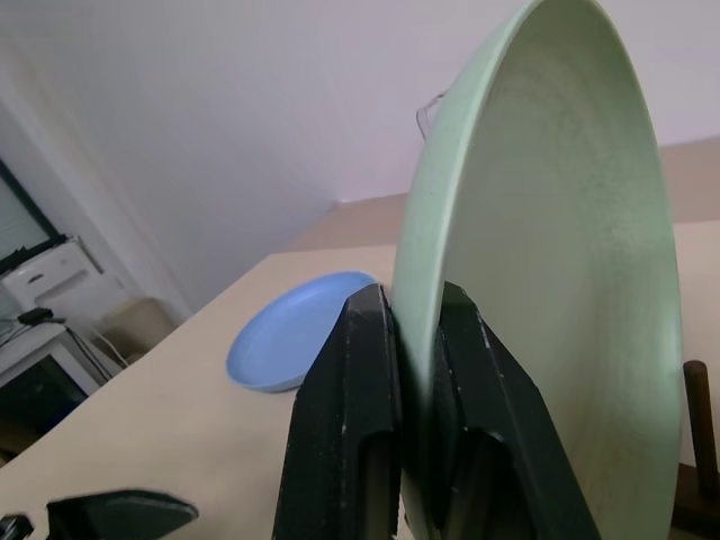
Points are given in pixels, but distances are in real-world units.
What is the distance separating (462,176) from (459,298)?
0.021 meters

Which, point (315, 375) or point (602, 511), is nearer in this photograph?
point (315, 375)

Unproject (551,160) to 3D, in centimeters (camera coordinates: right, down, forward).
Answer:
(7.0, -3.9, 15.8)

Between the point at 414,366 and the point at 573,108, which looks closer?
the point at 414,366

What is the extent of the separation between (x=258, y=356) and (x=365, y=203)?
0.427 metres

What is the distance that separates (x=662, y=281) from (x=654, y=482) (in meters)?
0.083

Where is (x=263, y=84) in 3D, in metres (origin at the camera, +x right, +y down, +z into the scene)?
(-0.171, -0.347, 0.834)

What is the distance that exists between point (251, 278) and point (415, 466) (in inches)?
29.15

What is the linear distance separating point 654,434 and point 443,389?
0.551 feet

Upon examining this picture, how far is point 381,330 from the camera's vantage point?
0.069 m

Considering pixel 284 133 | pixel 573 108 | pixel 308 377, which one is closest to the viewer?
pixel 308 377

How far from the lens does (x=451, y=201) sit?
68 millimetres

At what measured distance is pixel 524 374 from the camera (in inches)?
2.54

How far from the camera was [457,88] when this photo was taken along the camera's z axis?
0.082m

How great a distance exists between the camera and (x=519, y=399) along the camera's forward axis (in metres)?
0.061

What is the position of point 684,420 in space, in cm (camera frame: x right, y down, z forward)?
(16.6, 7.6, 22.2)

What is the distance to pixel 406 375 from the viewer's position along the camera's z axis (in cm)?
7.0

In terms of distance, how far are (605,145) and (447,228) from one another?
138mm

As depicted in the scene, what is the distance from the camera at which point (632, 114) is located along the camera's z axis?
16.5 centimetres

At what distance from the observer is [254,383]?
460 mm

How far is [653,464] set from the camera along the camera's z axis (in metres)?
0.174

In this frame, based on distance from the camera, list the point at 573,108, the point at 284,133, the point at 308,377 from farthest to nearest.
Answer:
1. the point at 284,133
2. the point at 573,108
3. the point at 308,377

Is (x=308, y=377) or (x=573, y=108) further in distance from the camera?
(x=573, y=108)
